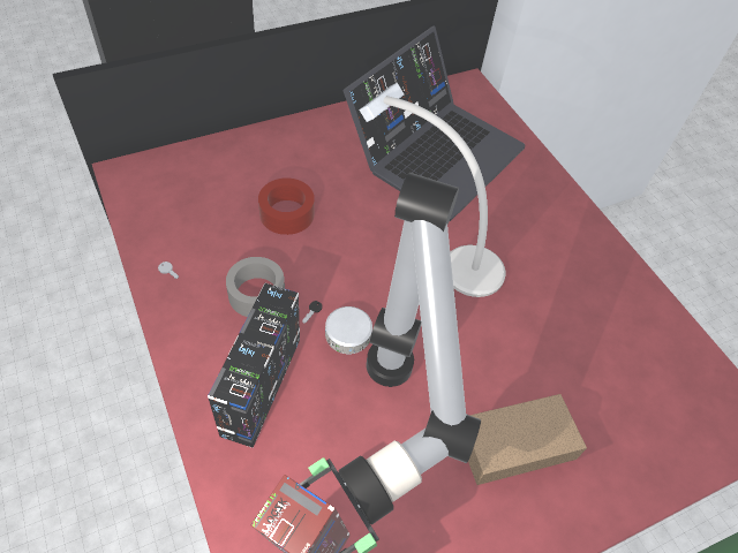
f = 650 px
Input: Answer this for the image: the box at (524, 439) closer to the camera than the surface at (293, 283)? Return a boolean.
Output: true
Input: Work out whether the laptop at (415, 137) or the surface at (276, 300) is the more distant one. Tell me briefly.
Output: Looks like the laptop at (415, 137).
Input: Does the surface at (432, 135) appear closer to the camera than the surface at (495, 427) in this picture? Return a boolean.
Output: false
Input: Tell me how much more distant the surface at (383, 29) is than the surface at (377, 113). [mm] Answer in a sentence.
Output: The surface at (383, 29) is farther by 329 mm.
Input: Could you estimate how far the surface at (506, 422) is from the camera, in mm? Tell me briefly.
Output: Roughly 1063 mm from the viewpoint.
